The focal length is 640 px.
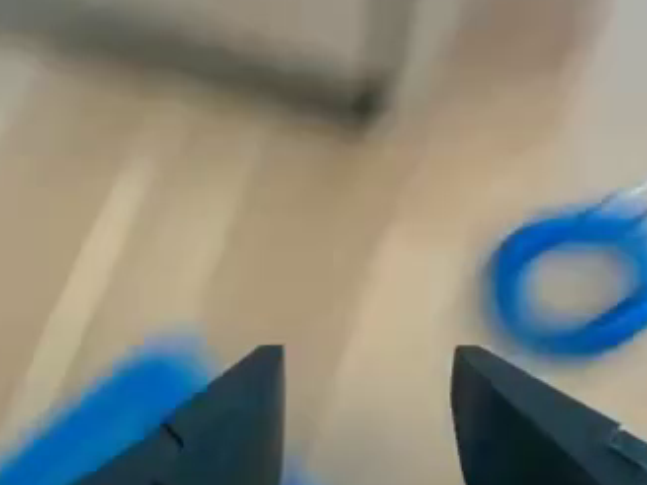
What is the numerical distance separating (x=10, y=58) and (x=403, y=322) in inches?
6.91

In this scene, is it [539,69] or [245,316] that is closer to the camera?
[245,316]

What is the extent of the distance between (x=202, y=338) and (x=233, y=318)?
0.012 m

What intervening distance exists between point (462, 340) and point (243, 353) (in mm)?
69

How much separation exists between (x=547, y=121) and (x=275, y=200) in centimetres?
9.9

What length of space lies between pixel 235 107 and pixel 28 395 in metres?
0.119

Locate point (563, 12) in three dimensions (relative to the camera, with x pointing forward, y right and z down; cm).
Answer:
(24.0, 8.8, -8.5)

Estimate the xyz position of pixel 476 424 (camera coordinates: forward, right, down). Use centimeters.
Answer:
(9.1, 2.2, 2.6)

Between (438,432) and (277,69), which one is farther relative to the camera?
(277,69)

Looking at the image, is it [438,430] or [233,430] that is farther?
[438,430]

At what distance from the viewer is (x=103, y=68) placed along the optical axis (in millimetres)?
236

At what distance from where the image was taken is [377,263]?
0.210 metres

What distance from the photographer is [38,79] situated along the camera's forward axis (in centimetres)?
23.6

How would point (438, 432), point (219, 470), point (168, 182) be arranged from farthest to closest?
point (168, 182), point (438, 432), point (219, 470)

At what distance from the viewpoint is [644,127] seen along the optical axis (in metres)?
0.224

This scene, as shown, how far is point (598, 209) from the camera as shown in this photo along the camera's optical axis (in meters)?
0.214

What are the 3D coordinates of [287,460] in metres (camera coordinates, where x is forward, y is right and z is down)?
(0.190, -0.011, 0.066)

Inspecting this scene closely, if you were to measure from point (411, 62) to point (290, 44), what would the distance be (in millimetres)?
45

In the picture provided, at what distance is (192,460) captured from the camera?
0.065 m

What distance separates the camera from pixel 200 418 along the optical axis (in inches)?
2.95

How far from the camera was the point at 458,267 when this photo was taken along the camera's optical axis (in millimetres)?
209

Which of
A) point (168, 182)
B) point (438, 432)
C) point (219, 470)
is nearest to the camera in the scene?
point (219, 470)

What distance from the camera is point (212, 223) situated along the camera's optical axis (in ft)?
0.707
